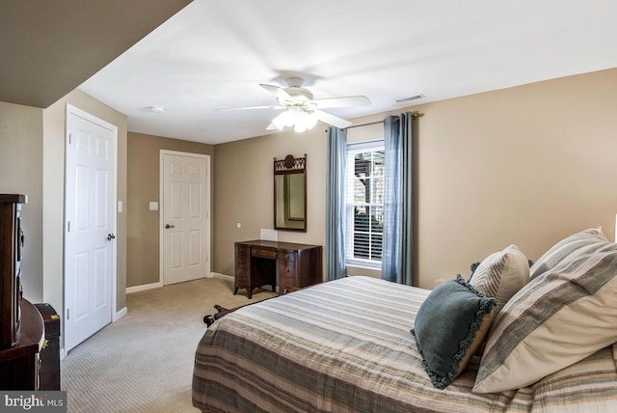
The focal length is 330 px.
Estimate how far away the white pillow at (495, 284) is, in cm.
145.6
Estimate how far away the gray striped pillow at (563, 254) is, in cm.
164.1
